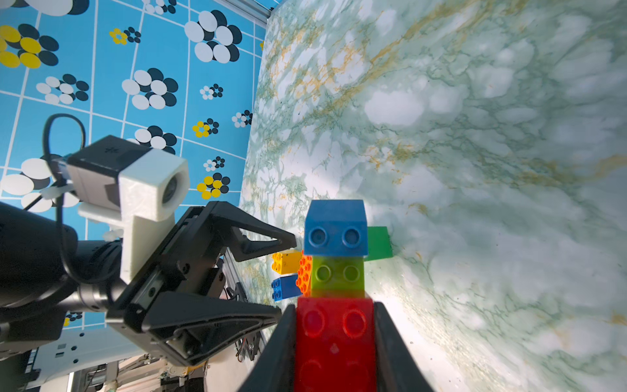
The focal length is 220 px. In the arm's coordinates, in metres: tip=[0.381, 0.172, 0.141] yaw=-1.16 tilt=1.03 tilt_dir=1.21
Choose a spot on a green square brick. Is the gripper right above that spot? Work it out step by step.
Green square brick: at (336, 272)
Going straight down, the gripper lands at: (327, 316)
Gap right in the image: about -0.002 m
Gap up in the image: about 0.016 m
Image right, in the arm's axes = (cos(yaw), sin(yaw)) = (cos(-1.16), sin(-1.16)) = (0.399, -0.917)
Image up, in the arm's axes = (-sin(yaw), cos(yaw)) = (0.917, 0.399)
Move = gap right * image right + gap up * image up = -0.002 * (0.399, -0.917) + 0.016 * (0.917, 0.399) = (0.014, 0.008) m
New position = tip + move = (0.381, 0.172) + (0.014, 0.008) = (0.395, 0.180) m
Distance to move = sqrt(0.014^2 + 0.008^2) = 0.016 m
Lined up (within 0.02 m)? 0.016 < 0.02, so yes
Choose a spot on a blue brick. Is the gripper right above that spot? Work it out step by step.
Blue brick: at (336, 225)
Going straight down, the gripper lands at: (327, 316)
Gap right in the image: about 0.001 m
Gap up in the image: about 0.037 m
Image right, in the arm's axes = (cos(yaw), sin(yaw)) = (cos(-1.16), sin(-1.16)) = (0.399, -0.917)
Image up, in the arm's axes = (-sin(yaw), cos(yaw)) = (0.917, 0.399)
Move = gap right * image right + gap up * image up = 0.001 * (0.399, -0.917) + 0.037 * (0.917, 0.399) = (0.034, 0.014) m
New position = tip + move = (0.381, 0.172) + (0.034, 0.014) = (0.415, 0.186) m
Distance to move = sqrt(0.034^2 + 0.014^2) = 0.037 m
Lined up (within 0.02 m)? 0.037 >= 0.02, so no
